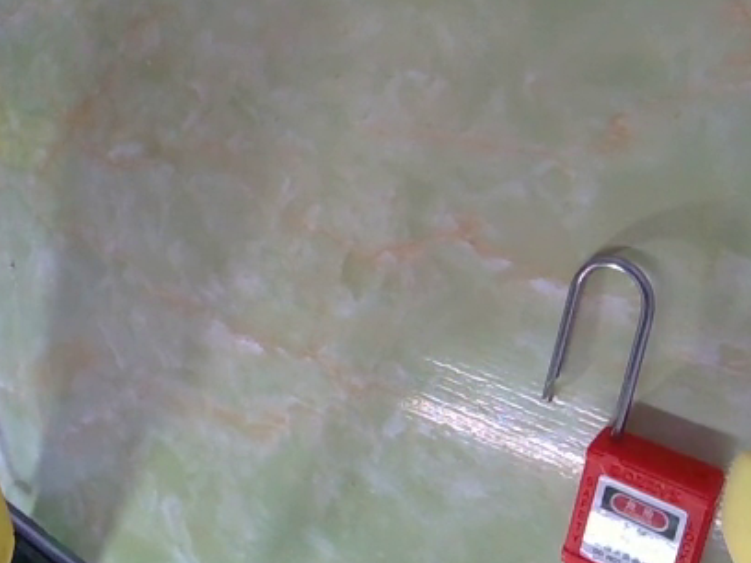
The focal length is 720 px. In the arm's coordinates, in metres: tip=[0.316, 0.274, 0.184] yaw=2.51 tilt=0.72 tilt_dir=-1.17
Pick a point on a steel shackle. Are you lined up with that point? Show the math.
Steel shackle: pixel (643, 330)
Spot straight below the gripper: (680, 286)
Offset right in the picture: about -0.010 m
Offset up in the picture: about -0.015 m
Picture right, in the arm's axes = (cos(yaw), sin(yaw)) = (cos(2.51), sin(2.51)) = (-0.807, 0.590)
Picture up, in the arm's axes = (-sin(yaw), cos(yaw)) = (-0.590, -0.807)
Move = offset right * picture right + offset up * picture up = -0.010 * (-0.807, 0.590) + (-0.015) * (-0.590, -0.807) = (0.017, 0.006) m
Target = tip + move = (0.316, 0.274) + (0.017, 0.006) = (0.333, 0.280) m
Length of the move = sqrt(0.017^2 + 0.006^2) = 0.018 m
Lined up (within 0.02 m)? 0.018 < 0.02, so yes
